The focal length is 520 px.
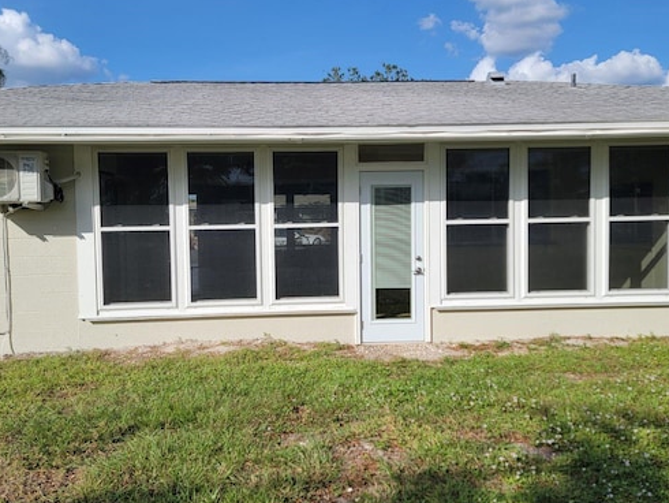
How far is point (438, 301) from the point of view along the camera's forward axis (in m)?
6.40

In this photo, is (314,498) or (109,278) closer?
(314,498)

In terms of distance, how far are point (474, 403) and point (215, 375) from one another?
2444 mm

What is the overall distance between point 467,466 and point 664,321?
15.1 ft

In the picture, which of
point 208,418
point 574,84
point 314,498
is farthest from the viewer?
point 574,84

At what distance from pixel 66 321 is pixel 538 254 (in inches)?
229

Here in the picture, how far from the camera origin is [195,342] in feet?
20.5

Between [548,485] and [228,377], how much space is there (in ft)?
9.73

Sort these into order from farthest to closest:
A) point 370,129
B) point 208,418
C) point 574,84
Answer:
point 574,84, point 370,129, point 208,418

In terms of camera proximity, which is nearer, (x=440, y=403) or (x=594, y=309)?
(x=440, y=403)

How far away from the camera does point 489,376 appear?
16.6 feet

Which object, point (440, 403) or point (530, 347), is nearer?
point (440, 403)

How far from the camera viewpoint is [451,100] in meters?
7.09

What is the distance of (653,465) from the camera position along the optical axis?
331cm

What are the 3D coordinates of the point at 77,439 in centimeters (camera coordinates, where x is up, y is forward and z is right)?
(-135, 375, -186)

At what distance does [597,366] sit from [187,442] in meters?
4.04

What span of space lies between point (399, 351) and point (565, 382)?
6.05 ft

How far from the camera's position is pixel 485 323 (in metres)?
6.49

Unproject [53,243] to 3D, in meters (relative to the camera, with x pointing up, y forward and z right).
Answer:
(0.09, 6.06, -3.33)

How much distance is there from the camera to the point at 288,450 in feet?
11.6

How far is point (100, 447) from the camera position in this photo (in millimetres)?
3635

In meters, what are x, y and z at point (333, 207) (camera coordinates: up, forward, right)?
(0.55, 6.33, -0.01)

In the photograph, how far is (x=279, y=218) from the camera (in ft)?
20.7
